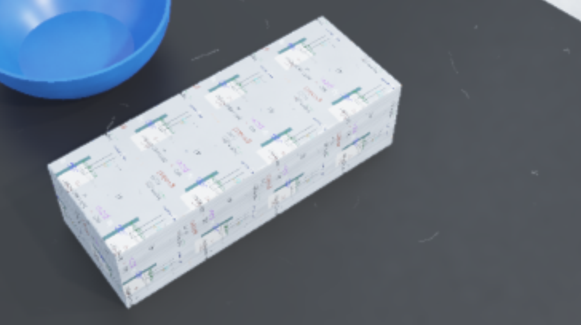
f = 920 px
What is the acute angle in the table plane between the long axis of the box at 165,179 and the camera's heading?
50 deg
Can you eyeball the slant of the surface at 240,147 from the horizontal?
0 deg
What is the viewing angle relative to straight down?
37 deg
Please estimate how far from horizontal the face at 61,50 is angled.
0 deg
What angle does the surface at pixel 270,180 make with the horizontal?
90 deg
